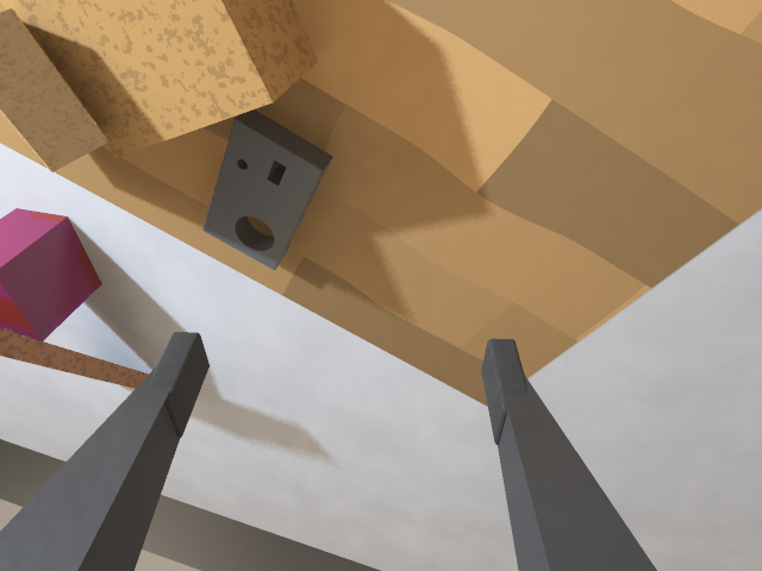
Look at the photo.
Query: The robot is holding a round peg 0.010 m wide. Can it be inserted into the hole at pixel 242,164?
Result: no
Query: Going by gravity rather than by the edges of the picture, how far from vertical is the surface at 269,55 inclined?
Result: ~0°
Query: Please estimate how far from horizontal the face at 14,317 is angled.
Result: ~0°
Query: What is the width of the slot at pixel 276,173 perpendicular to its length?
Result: ~0.007 m
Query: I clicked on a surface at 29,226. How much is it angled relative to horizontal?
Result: ~90°
